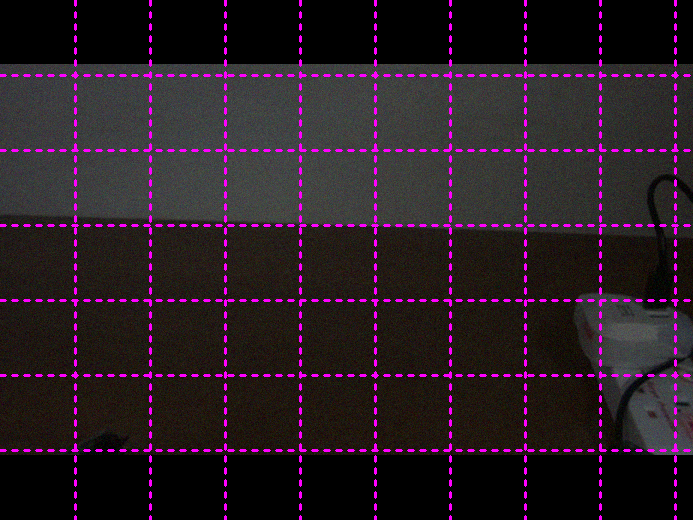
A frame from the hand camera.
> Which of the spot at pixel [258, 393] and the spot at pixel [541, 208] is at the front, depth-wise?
the spot at pixel [258, 393]
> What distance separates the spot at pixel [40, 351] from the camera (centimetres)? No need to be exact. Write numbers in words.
forty-two centimetres
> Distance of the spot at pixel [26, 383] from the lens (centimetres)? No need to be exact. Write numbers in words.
thirty-eight centimetres
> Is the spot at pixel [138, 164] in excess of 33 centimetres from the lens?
yes
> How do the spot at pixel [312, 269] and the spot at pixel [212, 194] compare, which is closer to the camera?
the spot at pixel [312, 269]
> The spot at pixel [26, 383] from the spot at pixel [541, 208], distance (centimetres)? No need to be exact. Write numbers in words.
fifty-four centimetres
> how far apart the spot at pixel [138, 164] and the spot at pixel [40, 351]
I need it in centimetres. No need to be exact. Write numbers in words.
thirty centimetres
